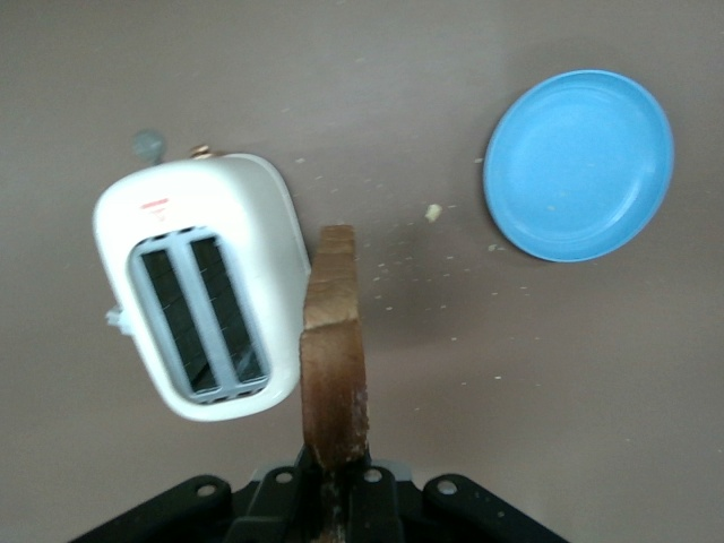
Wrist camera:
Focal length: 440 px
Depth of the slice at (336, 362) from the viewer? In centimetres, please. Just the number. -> 12.7
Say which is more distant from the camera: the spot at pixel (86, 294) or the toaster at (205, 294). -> spot at pixel (86, 294)
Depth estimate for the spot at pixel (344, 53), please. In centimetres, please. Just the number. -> 45.3
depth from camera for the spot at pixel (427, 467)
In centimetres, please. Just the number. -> 58.9
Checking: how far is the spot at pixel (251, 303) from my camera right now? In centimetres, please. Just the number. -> 35.4
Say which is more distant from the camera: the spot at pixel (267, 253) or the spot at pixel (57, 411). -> spot at pixel (57, 411)
